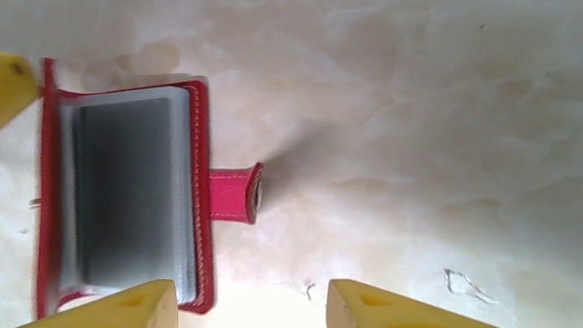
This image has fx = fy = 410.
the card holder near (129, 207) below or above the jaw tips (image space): above
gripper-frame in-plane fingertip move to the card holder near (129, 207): 6 cm to the left / 4 cm down
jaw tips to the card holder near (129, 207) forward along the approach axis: 9 cm
